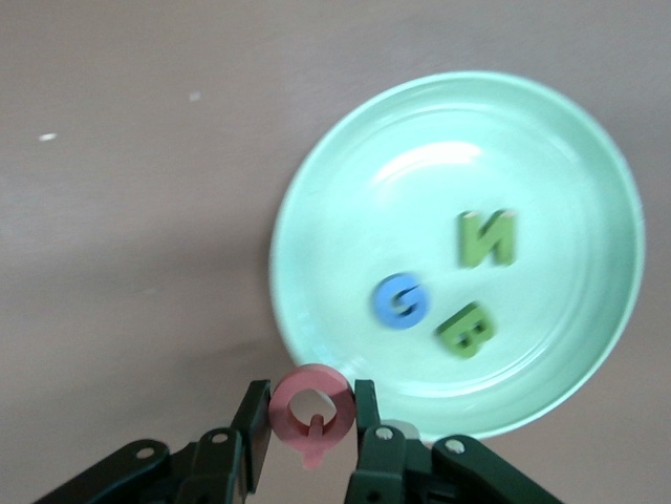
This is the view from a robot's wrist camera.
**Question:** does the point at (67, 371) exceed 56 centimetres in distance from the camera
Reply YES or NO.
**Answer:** NO.

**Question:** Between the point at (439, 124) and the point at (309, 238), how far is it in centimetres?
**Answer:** 9.3 centimetres.

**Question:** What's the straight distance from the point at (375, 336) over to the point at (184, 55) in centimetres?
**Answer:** 18.6 centimetres.

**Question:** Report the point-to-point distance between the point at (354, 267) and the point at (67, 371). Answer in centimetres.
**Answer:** 17.9 centimetres.

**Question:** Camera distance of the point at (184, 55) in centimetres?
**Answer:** 21.2 centimetres.

